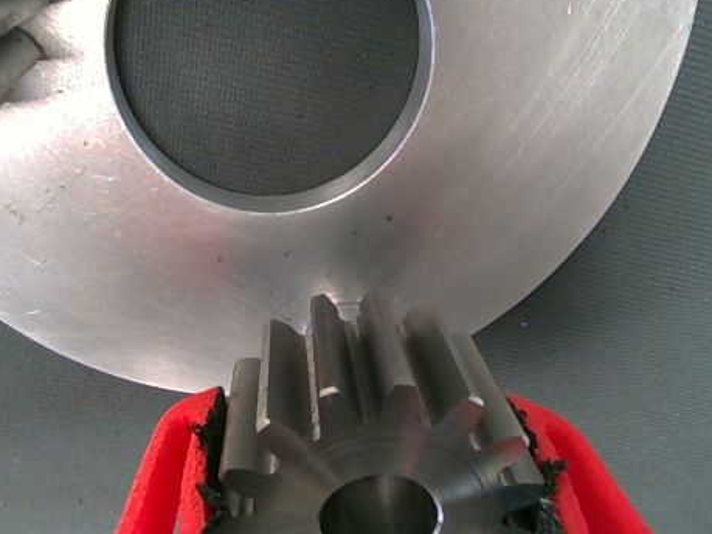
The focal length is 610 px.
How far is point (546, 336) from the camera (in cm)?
13.6
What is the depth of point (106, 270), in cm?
11.0
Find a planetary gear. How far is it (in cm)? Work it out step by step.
Pixel: (379, 472)
Opposite edges: (222, 461), (532, 461)
Size in pixels = 532 − 222 = 310 px
Actual size ≈ 3.9 cm
Depth = focal length × actual size / size in pixels = 610 × 3.9 / 310 = 7.7 cm
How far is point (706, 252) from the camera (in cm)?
13.0
